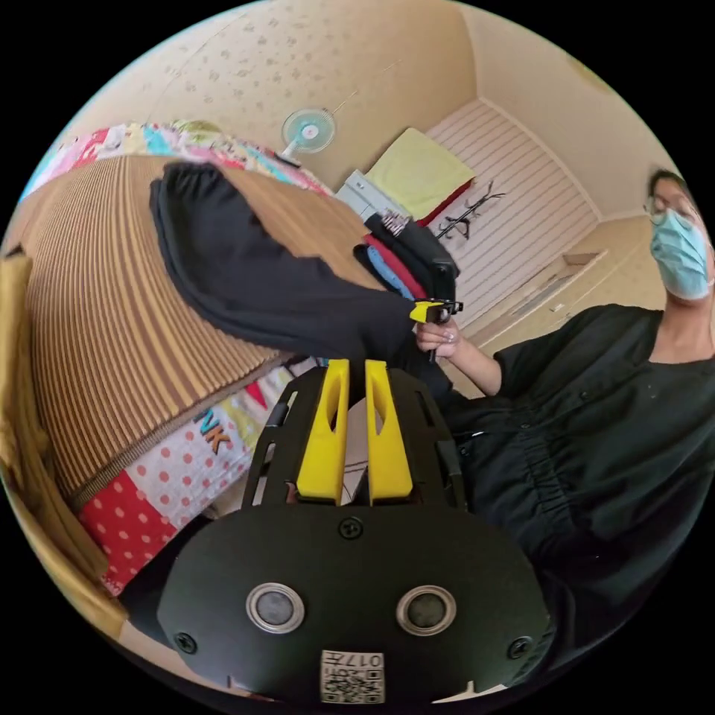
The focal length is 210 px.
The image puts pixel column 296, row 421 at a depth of 83 millimeters.
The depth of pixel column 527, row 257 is 1941 millimeters.
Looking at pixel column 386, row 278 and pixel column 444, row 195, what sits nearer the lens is pixel column 386, row 278.
